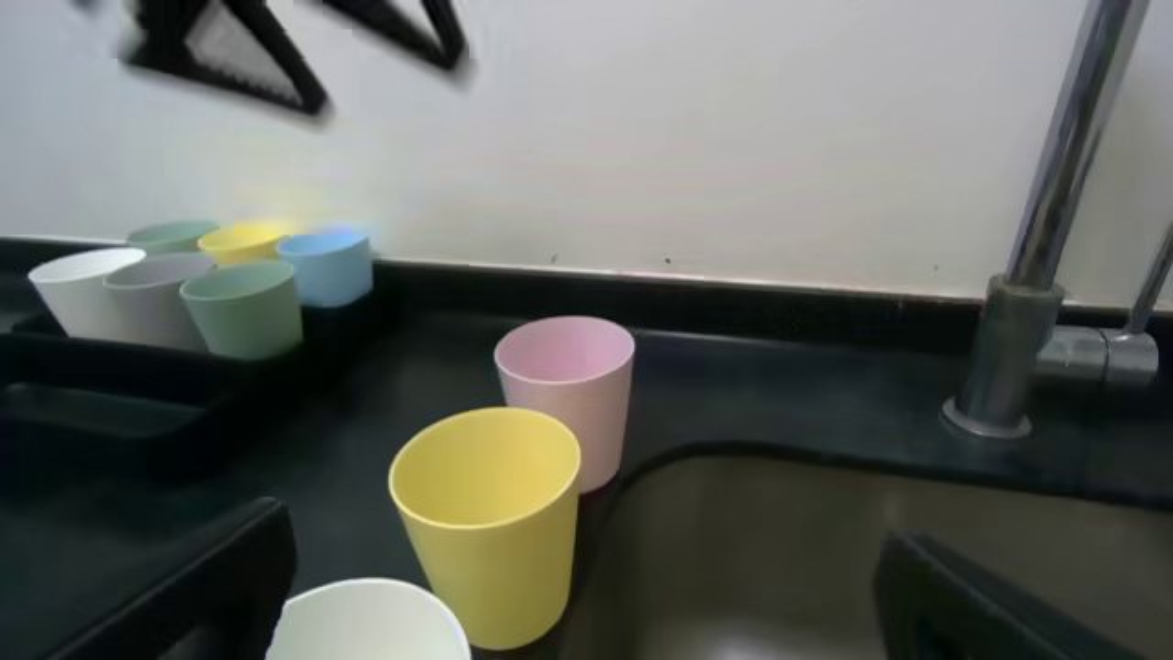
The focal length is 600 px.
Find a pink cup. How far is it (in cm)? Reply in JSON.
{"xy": [570, 393], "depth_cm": 31.2}
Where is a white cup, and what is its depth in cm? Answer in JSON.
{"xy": [369, 626], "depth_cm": 23.7}
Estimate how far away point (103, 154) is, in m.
0.61
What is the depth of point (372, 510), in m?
0.35
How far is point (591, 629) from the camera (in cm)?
28.0
